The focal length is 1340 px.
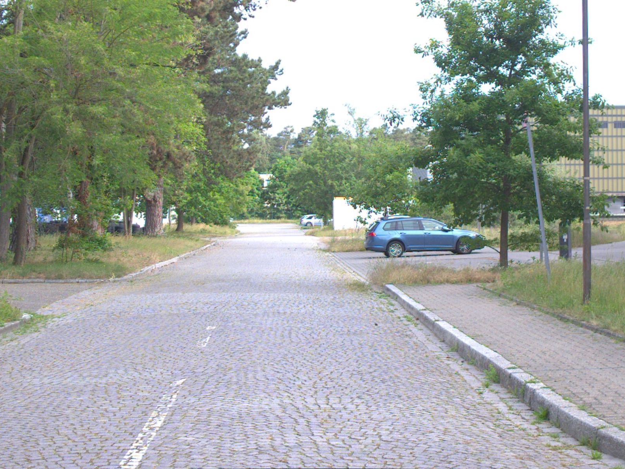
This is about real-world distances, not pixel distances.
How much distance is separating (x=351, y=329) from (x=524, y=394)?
6.68 meters

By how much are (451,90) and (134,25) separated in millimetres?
8146

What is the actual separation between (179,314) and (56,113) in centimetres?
1223

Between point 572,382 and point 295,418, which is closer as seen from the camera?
point 295,418

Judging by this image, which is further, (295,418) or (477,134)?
(477,134)

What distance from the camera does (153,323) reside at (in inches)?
756

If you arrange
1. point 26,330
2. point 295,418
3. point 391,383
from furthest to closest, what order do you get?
point 26,330 → point 391,383 → point 295,418

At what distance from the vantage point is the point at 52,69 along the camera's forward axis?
30.6 metres

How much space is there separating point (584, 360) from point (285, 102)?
61.0 m

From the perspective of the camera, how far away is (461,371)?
14047 millimetres

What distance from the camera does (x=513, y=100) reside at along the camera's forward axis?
95.0 ft

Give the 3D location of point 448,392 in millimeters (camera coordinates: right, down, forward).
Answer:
(1225, 1418, 12063)

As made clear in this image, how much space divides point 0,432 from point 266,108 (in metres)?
61.1

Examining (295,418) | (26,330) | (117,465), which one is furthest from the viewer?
(26,330)

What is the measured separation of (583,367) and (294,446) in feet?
15.1

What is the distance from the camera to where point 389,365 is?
13.9m

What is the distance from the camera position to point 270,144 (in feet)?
260

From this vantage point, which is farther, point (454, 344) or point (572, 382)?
point (454, 344)

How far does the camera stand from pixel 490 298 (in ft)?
75.2

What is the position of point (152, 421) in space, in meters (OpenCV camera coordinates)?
(-1.19, 1.38, 9.95)

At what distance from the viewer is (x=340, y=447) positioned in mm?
8972

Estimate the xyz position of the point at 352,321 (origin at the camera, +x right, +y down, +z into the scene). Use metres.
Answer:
(0.60, 1.28, 19.89)

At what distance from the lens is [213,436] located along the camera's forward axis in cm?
922
